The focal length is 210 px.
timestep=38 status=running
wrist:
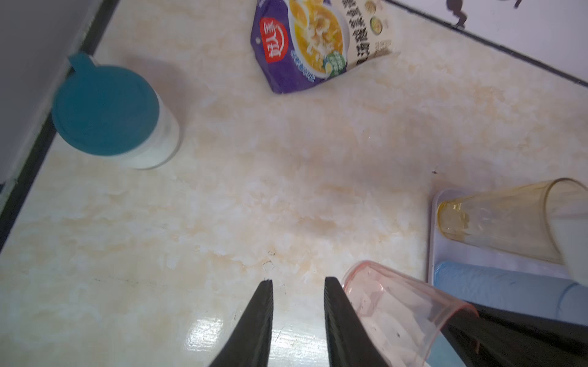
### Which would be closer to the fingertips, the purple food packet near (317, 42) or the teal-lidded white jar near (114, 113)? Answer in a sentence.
The teal-lidded white jar is closer.

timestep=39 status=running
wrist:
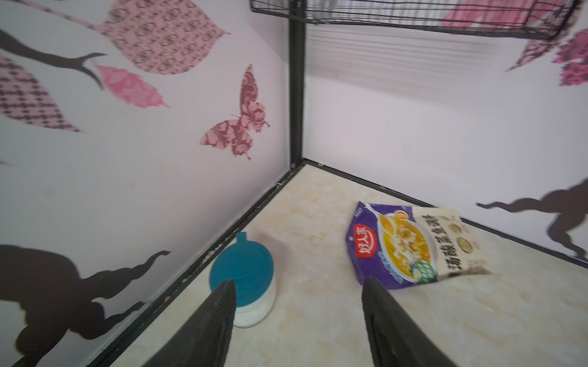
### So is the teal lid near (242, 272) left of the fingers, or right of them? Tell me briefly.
Easy: left.

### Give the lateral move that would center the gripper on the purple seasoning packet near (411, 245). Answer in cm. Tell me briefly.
21.3 cm to the right, approximately.

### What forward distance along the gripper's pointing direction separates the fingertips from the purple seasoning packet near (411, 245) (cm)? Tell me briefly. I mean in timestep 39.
About 22.1 cm, forward only.

